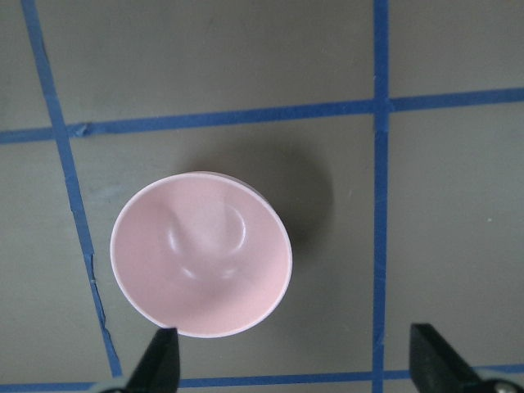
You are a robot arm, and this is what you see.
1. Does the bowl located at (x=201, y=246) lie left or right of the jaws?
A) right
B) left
B
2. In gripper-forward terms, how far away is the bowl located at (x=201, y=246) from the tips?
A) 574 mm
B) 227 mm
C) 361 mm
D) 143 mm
D
